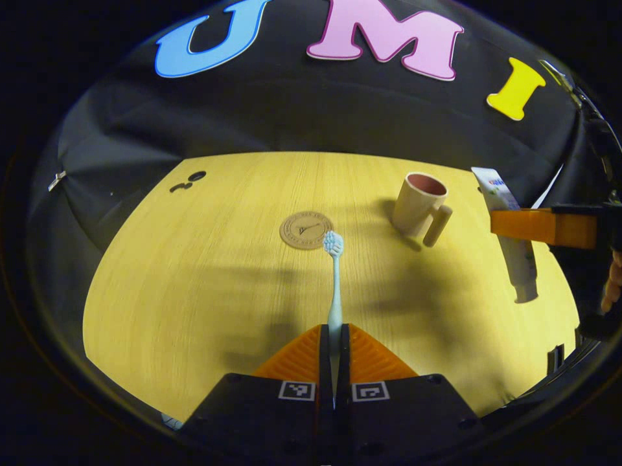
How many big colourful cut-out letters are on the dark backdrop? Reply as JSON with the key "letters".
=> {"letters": 3}
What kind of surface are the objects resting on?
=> A light wood-grain tabletop
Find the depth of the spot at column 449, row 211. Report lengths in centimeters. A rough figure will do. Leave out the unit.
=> 24
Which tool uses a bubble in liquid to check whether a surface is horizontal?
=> A spirit level
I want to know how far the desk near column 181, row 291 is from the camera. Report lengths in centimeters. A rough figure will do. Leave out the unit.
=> 25
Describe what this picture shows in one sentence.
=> A gripper with orange and black fingers holds a light-coloured toothbrush over a wood-grain table with a mug, a round coaster and a toothpaste tube, in front of a dark backdrop with colourful letters.
